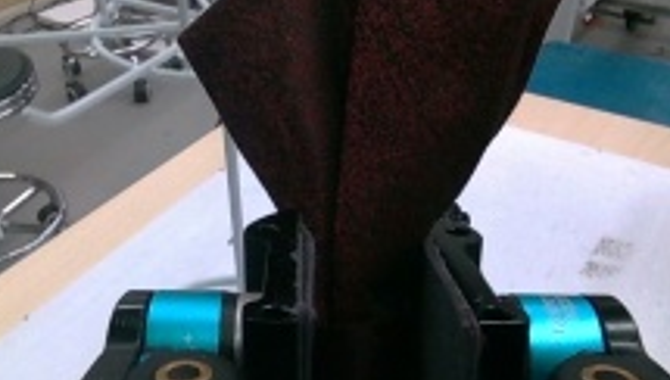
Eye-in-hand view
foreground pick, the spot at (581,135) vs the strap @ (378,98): The strap @ (378,98)
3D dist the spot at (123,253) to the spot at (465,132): 16 in
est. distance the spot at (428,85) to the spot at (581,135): 24 in
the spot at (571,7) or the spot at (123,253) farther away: The spot at (571,7)
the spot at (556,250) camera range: 19 in
